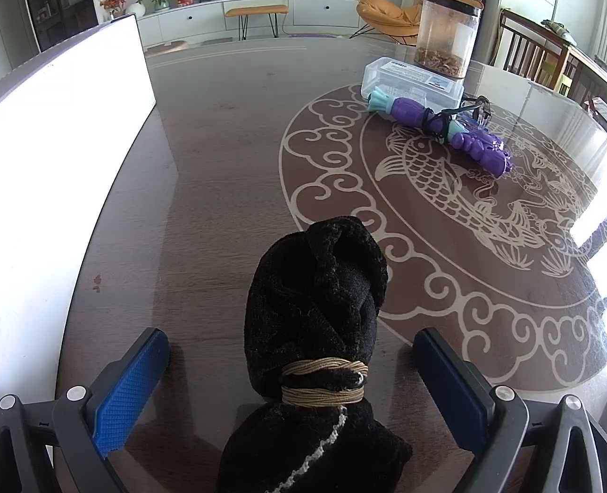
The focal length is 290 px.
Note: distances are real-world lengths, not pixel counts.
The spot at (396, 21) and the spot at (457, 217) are 1903 mm apart.
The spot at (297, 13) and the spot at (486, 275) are 2704 mm apart.
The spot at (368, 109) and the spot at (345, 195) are 105 mm apart.
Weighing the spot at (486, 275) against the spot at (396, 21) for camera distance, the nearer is the spot at (486, 275).
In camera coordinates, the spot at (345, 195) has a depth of 166 mm.
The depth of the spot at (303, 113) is 222 mm.
